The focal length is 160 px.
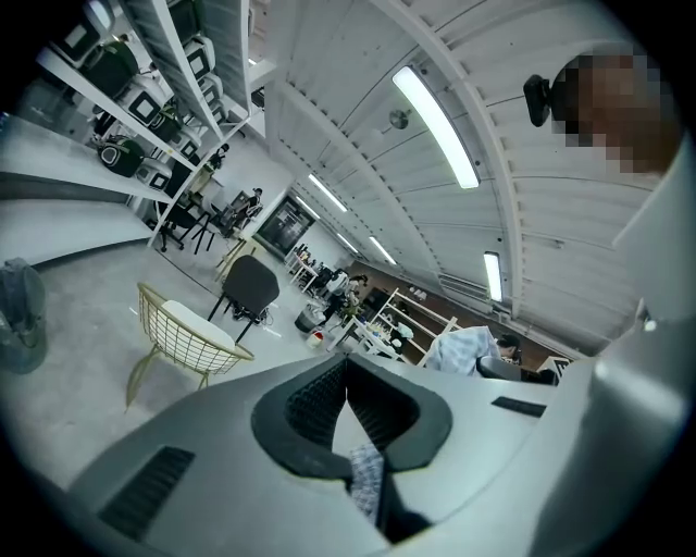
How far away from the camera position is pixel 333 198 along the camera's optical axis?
3.781 m

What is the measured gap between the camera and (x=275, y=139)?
10.917 ft

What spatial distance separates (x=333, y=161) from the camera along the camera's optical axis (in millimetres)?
3103

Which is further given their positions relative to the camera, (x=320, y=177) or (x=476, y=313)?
(x=320, y=177)

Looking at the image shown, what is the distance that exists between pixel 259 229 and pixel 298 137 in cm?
268.0

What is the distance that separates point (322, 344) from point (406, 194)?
9.931ft

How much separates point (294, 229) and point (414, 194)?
3.429m

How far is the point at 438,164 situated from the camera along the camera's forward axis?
1672 millimetres

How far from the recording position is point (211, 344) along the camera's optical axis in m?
0.363

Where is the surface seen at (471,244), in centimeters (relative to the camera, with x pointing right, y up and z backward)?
(213.3, 50.7, -237.5)

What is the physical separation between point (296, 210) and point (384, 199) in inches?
106.10

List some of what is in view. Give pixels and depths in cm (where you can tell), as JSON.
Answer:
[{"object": "plaid cloth", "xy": [368, 479]}, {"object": "grey chair", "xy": [251, 286], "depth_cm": 121.8}, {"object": "wire chair", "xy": [184, 333]}]

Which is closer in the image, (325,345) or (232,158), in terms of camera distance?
(325,345)

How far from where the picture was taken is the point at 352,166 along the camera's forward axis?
2.868m

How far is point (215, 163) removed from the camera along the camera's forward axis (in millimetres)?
3227

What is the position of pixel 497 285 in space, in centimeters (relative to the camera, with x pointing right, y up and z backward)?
(240.1, -18.5, -205.3)

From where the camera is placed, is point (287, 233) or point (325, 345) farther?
point (287, 233)

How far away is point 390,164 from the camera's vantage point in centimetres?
223.2
